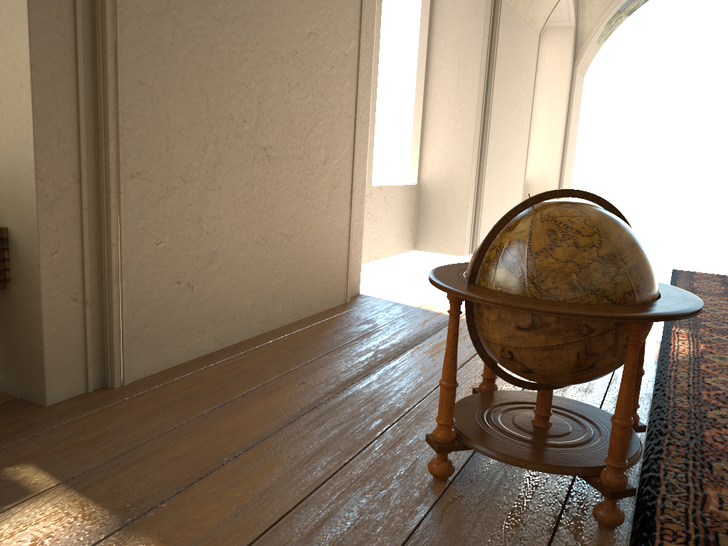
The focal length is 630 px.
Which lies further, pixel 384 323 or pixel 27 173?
pixel 384 323

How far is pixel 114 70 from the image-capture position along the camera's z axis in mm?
3687

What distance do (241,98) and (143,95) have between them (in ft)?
3.20

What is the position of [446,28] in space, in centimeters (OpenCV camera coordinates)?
(134, -415, 1017)

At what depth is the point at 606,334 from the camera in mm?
2712

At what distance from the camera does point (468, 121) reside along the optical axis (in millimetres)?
10235

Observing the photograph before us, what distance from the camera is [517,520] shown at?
2790 millimetres

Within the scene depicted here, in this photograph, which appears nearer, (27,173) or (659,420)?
(27,173)

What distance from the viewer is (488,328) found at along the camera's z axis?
2.93 meters

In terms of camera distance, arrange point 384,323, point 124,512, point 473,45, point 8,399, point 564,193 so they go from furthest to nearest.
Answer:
1. point 473,45
2. point 384,323
3. point 8,399
4. point 564,193
5. point 124,512

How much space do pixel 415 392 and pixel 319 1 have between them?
11.5 feet

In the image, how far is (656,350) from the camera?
5598 mm

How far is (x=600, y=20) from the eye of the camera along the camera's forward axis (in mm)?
16285

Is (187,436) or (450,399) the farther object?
(187,436)

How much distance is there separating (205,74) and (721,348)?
498cm

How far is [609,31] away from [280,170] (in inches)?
614

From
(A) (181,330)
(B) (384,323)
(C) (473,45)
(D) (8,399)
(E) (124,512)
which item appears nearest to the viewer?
(E) (124,512)

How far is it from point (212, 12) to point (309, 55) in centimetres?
128

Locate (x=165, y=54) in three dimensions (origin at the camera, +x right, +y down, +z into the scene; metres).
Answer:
(-1.27, -1.47, 4.02)

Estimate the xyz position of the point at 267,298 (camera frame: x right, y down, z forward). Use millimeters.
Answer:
(-830, 109, 5428)

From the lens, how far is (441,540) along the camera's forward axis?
103 inches

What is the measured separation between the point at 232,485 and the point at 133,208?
6.34ft

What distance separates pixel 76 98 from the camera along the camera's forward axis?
3.59m
